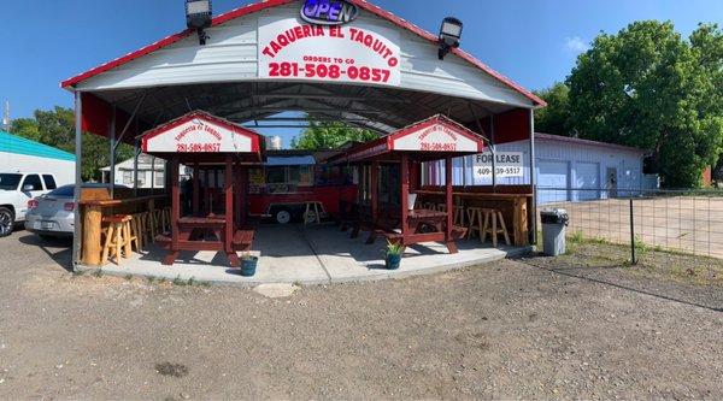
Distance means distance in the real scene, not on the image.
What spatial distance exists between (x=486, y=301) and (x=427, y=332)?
4.69 feet

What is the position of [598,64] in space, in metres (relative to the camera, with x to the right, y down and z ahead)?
(15.01, -8.63, 27.84)

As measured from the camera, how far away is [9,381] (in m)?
3.63

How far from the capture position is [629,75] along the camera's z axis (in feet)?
87.9

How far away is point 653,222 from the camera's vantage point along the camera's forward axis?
12.9 metres

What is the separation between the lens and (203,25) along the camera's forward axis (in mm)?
7309

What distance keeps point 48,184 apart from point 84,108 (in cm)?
716

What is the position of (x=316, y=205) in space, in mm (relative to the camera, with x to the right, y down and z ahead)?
(-1592, 170, 15469)

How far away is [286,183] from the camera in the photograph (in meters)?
15.4

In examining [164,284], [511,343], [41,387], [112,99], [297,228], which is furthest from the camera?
[297,228]

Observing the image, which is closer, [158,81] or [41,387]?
[41,387]

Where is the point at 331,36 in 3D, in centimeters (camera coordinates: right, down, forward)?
(-53, -295, 791)

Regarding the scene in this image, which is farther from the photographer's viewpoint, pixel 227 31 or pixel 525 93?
pixel 525 93

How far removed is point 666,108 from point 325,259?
2569 cm

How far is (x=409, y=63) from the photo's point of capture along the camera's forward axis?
8383 millimetres

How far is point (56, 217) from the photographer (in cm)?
964

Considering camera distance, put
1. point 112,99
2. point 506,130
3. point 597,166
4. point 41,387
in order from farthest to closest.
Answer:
point 597,166 → point 506,130 → point 112,99 → point 41,387

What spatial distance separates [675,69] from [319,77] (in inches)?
1014

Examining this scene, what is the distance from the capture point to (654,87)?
1012 inches

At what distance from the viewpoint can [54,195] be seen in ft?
33.2

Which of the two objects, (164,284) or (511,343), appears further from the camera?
(164,284)

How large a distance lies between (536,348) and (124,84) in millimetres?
7535

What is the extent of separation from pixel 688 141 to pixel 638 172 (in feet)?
10.4
